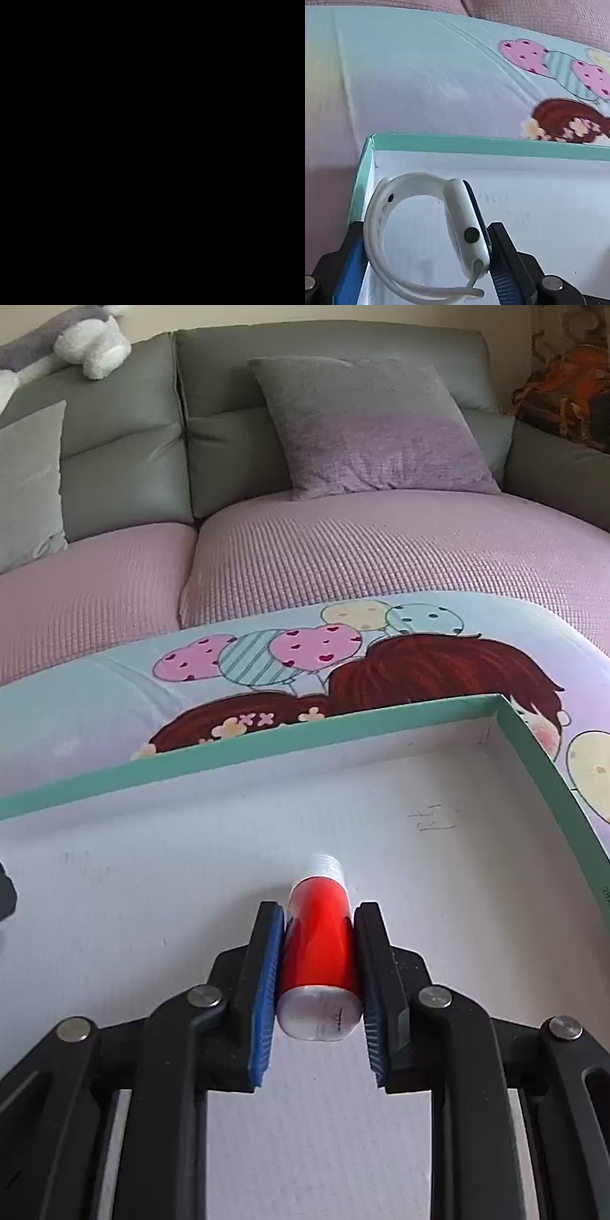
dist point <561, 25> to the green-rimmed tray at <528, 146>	29.0 centimetres
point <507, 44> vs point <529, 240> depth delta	11.0 centimetres
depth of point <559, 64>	27.4 centimetres
